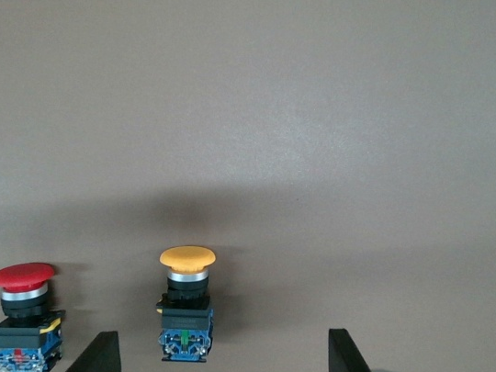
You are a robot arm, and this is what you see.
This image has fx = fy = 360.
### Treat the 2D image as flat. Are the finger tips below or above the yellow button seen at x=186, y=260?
below

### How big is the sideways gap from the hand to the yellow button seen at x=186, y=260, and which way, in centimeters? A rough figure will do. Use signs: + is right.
-3

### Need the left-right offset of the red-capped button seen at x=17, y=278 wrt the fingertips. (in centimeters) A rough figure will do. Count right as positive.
-15

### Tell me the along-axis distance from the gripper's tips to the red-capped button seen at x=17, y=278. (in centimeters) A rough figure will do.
8

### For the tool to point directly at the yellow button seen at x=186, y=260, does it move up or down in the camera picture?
up

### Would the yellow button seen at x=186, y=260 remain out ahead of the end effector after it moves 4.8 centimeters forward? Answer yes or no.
yes

